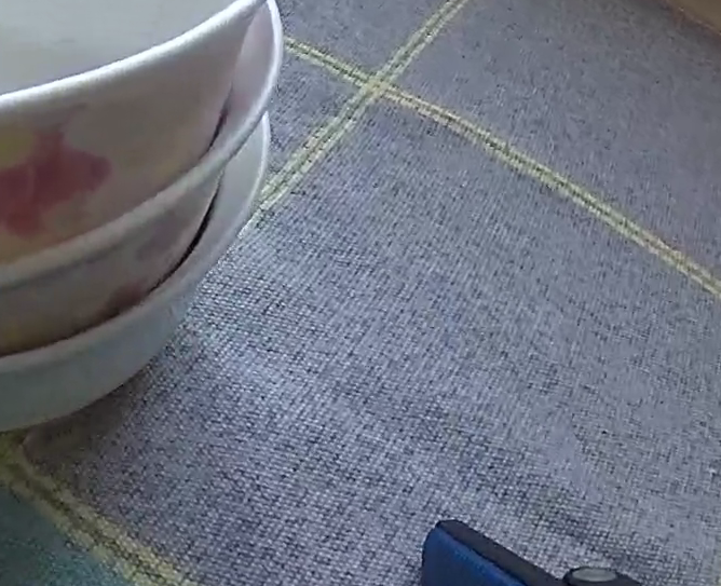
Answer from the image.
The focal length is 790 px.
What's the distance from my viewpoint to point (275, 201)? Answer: Roughly 0.208 meters
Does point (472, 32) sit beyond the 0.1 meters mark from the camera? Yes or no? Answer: Yes
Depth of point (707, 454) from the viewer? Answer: Roughly 0.191 meters
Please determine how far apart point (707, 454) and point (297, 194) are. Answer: Roughly 0.127 meters
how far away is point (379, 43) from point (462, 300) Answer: Roughly 0.106 meters
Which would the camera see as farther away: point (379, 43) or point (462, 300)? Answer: Point (379, 43)
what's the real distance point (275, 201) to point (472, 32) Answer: Roughly 0.118 meters
